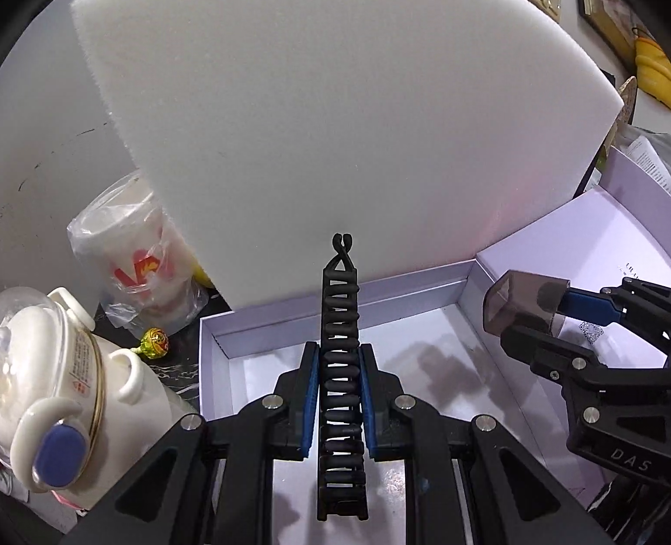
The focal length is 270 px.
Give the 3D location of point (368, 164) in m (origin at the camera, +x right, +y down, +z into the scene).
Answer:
(0.012, -0.039, 0.090)

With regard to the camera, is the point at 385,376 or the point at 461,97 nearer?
the point at 461,97

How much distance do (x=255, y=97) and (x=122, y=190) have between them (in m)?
0.17

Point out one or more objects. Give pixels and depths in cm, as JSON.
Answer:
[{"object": "box", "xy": [216, 335], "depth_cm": 17.6}]

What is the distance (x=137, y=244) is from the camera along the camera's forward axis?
157 millimetres

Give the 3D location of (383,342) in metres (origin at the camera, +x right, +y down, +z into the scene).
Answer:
(0.039, 0.057, 0.210)

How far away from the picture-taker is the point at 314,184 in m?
0.09

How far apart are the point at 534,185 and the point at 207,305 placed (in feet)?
0.99

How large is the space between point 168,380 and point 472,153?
0.869ft

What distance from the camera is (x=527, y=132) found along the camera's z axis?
0.297ft

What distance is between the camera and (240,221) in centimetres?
9.6

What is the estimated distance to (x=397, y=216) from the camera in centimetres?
12.9

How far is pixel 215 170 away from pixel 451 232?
0.483ft

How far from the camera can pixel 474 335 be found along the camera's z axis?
0.689 ft

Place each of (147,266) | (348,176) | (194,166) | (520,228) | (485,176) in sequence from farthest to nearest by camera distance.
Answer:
(520,228), (147,266), (485,176), (348,176), (194,166)

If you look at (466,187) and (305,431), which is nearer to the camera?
(305,431)

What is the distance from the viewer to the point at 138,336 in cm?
20.0

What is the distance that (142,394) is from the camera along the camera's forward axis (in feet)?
0.27
